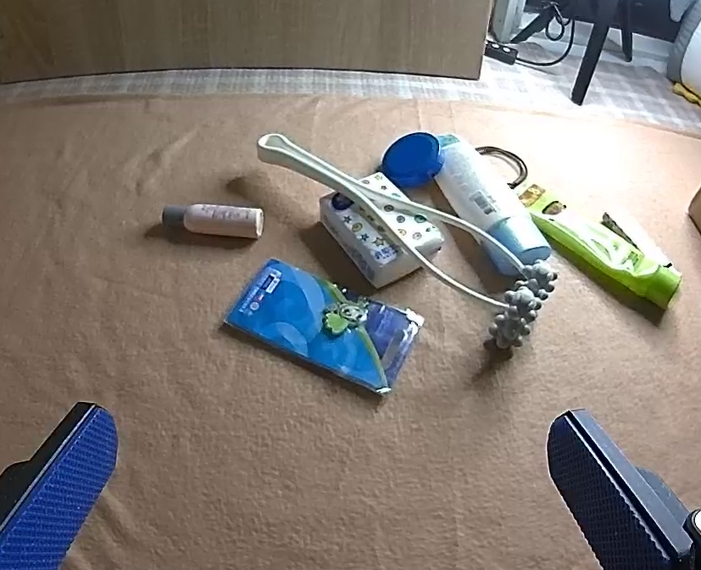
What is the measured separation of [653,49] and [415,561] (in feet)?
2.33

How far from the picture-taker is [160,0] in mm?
446

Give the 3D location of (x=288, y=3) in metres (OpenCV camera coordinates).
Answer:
(-0.059, -0.275, 0.458)

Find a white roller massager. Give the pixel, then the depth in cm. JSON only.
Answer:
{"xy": [525, 307], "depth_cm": 29.5}

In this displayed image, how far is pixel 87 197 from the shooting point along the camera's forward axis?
1.253 feet

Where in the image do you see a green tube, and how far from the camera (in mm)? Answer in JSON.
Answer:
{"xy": [605, 247], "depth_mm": 362}

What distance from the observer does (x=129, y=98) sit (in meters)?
0.46

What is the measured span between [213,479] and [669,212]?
1.402ft

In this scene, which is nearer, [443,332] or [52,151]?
[443,332]

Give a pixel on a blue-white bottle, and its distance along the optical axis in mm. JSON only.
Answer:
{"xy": [488, 203], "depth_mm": 363}

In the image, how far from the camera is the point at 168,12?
0.46 m

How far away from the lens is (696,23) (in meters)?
0.50

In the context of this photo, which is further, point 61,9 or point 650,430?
point 61,9

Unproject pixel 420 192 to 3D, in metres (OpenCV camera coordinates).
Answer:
(0.055, -0.072, 0.403)

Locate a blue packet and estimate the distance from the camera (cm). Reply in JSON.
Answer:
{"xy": [321, 325], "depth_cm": 32.2}

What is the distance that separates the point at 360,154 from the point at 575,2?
33.5 centimetres

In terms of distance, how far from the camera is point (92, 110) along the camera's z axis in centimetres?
45.0

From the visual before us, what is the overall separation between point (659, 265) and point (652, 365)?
75 millimetres

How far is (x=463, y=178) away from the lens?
1.253 ft

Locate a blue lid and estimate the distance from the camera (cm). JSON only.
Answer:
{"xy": [410, 157], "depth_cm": 39.7}

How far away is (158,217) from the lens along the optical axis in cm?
37.3

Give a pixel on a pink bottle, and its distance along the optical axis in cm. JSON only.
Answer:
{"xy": [213, 219], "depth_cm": 35.3}

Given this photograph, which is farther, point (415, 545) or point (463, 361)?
point (463, 361)
